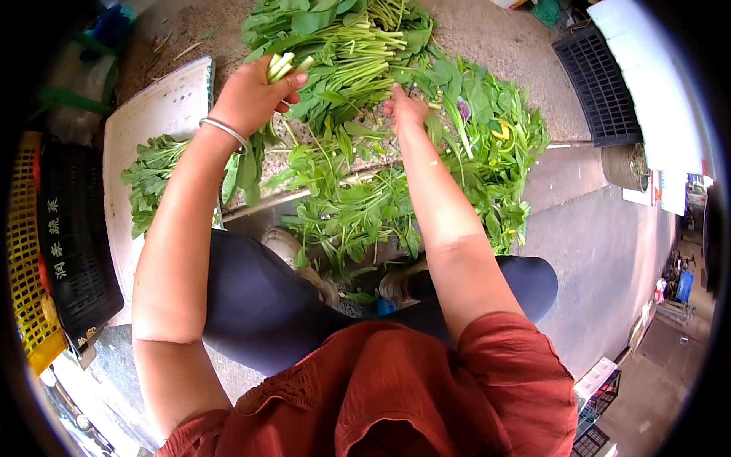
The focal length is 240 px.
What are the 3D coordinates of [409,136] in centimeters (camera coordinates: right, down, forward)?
(6.8, -16.3, 34.5)

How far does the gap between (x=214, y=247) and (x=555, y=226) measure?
114.7cm

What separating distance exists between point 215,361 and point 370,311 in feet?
2.23

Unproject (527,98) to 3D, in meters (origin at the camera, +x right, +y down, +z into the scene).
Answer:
(0.475, -0.415, 0.474)

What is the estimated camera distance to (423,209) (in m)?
0.32

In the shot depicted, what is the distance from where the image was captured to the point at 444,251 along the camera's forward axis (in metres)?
0.29

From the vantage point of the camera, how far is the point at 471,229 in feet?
0.92

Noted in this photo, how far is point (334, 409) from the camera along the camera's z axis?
0.16 meters

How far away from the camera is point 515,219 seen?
561 millimetres

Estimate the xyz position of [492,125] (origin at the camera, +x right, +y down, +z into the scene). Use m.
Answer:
(0.273, -0.246, 0.414)

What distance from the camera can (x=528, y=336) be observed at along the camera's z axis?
15.9 centimetres

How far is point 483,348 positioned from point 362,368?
11.0 centimetres

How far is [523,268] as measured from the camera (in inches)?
13.72

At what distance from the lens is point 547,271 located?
332 mm

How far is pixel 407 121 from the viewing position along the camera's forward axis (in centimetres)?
34.9

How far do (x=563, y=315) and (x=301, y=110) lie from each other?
145.5cm

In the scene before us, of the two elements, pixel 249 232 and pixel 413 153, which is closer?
pixel 413 153

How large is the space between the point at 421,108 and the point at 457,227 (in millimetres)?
231

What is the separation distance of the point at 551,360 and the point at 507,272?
249 millimetres
